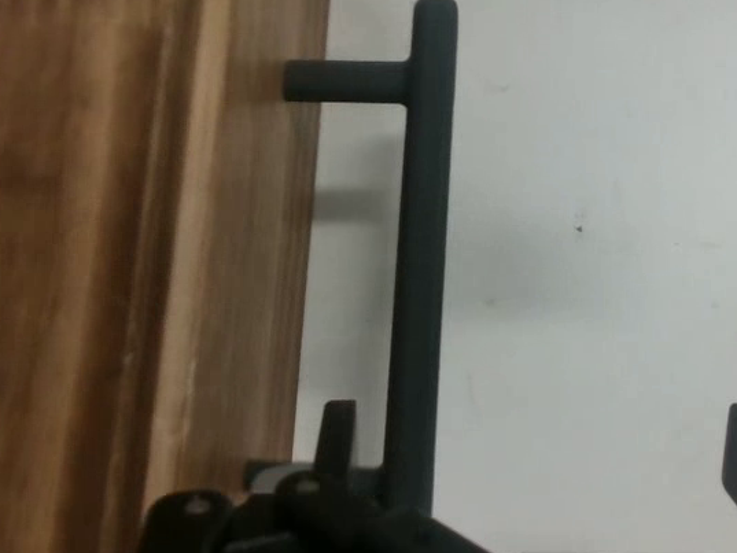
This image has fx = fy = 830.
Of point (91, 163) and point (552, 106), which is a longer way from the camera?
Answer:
point (552, 106)
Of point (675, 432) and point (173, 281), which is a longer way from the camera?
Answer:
point (675, 432)
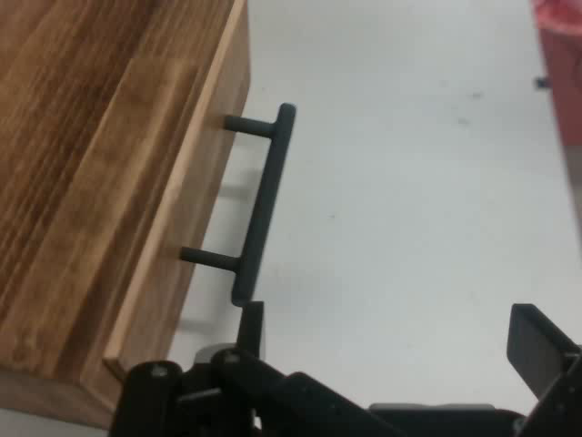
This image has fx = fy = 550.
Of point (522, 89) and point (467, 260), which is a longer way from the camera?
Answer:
point (522, 89)
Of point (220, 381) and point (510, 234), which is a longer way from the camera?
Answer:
point (510, 234)
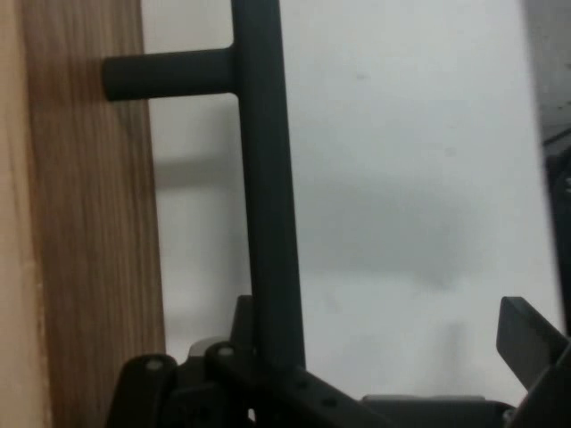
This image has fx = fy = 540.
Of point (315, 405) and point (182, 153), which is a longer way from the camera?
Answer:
point (182, 153)
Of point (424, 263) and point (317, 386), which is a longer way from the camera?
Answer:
point (424, 263)
